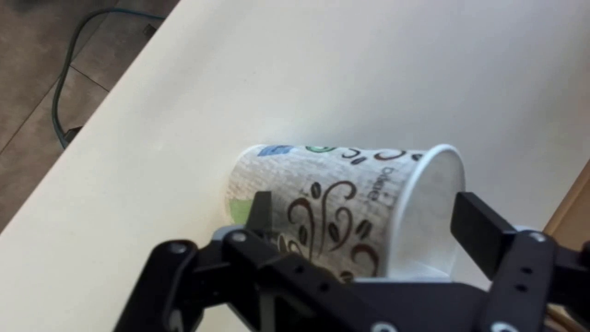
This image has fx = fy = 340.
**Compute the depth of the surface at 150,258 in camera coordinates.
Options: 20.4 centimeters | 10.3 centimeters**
10.3 centimeters

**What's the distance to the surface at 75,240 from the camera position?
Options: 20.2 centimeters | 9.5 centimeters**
20.2 centimeters

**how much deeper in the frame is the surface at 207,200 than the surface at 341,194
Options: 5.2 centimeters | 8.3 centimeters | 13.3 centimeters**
8.3 centimeters

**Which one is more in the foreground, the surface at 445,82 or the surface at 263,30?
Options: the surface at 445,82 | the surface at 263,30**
the surface at 263,30

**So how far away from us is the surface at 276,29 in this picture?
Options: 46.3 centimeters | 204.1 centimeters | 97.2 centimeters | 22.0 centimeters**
22.0 centimeters

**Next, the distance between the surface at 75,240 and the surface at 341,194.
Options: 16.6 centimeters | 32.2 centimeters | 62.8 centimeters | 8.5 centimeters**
16.6 centimeters

